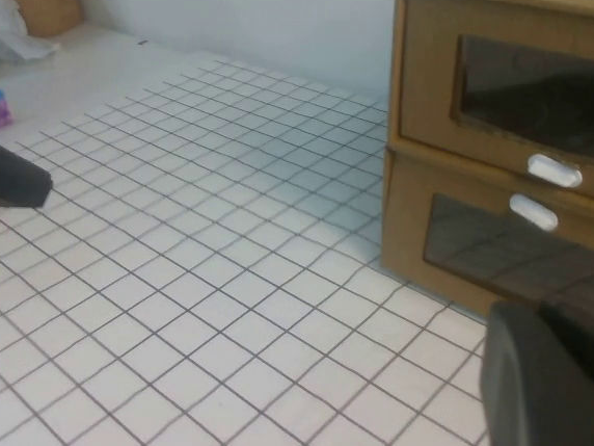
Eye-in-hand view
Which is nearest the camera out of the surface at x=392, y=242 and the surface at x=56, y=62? the surface at x=392, y=242
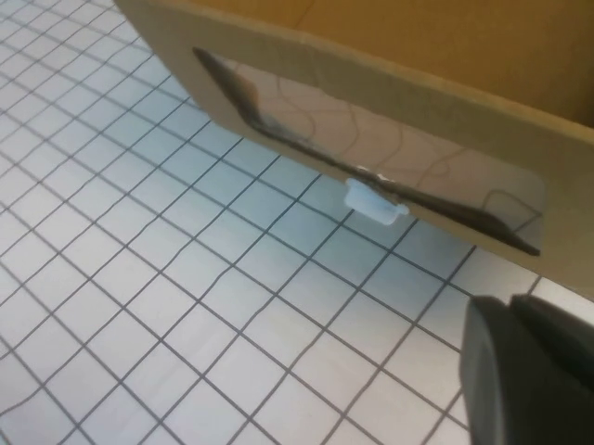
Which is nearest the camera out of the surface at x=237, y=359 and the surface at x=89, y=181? the surface at x=237, y=359
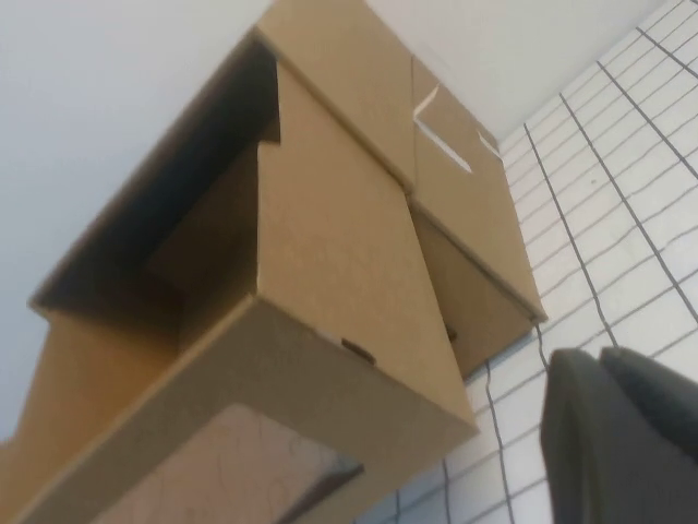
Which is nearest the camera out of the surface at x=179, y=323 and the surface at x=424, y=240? the surface at x=424, y=240
